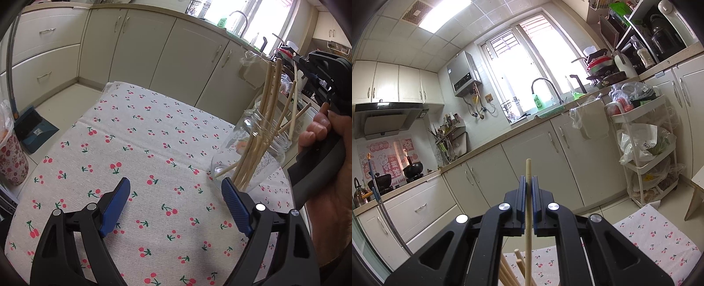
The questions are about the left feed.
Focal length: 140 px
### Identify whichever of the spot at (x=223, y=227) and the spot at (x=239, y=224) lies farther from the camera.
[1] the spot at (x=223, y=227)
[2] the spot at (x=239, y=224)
1

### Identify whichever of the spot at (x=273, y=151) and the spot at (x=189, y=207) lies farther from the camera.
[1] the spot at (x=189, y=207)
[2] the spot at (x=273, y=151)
1

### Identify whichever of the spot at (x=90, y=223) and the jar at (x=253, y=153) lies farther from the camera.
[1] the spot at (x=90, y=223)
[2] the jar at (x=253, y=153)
2

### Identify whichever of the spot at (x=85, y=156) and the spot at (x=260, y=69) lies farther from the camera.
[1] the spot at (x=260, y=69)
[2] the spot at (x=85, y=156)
1

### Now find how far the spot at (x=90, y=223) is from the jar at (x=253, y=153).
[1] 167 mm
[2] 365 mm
1

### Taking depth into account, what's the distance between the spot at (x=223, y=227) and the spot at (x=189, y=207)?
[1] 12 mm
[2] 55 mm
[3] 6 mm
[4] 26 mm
2

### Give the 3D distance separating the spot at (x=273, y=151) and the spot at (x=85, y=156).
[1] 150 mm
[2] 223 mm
2

